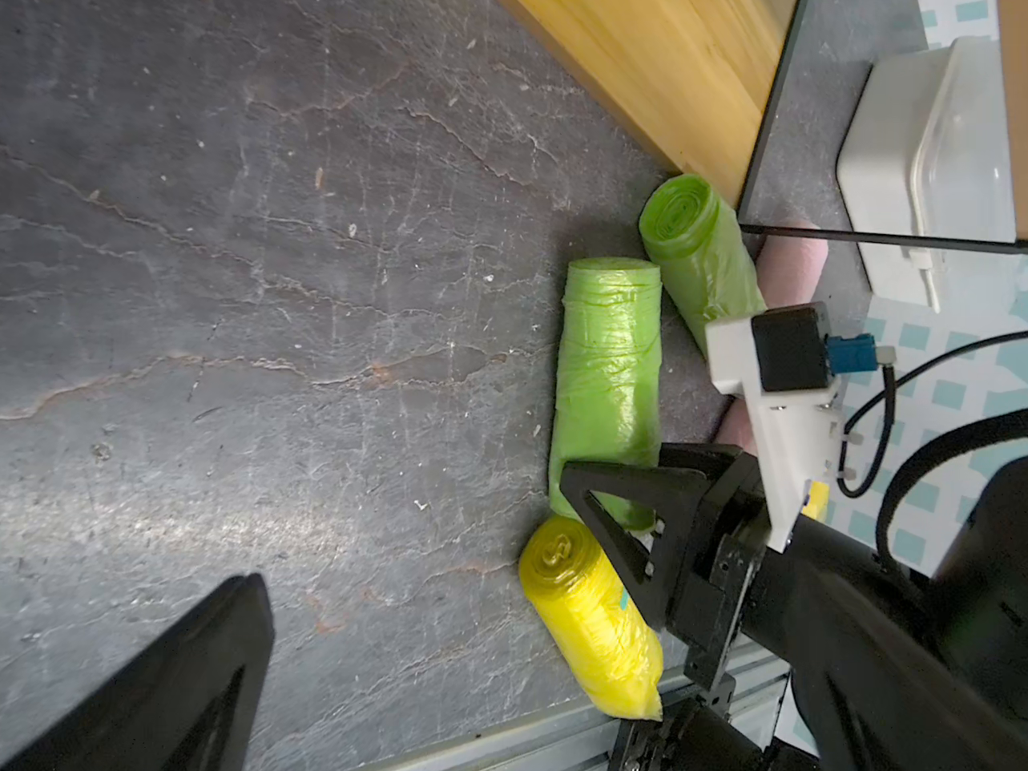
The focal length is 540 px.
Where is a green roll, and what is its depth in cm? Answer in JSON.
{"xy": [607, 350], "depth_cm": 26.1}
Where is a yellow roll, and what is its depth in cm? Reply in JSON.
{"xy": [570, 584], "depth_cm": 27.2}
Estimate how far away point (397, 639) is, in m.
0.25
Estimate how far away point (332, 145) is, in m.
0.20
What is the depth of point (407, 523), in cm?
24.4
